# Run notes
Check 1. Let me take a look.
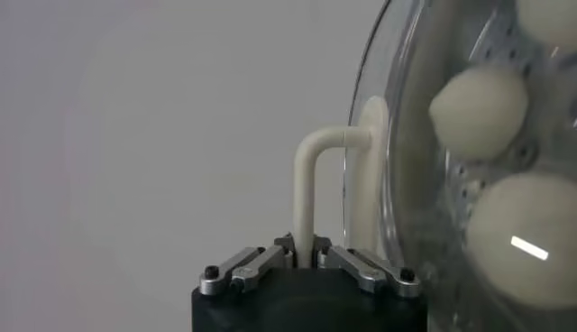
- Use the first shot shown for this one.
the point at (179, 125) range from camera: 514 mm
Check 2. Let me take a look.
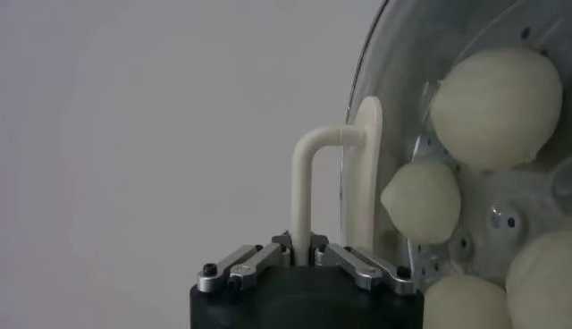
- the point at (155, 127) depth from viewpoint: 511 mm
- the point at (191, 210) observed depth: 551 mm
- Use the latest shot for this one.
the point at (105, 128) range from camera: 508 mm
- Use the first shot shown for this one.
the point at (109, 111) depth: 502 mm
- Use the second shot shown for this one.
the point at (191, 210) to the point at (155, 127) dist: 164 mm
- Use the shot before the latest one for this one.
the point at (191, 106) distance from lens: 505 mm
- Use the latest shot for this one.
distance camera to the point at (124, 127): 509 mm
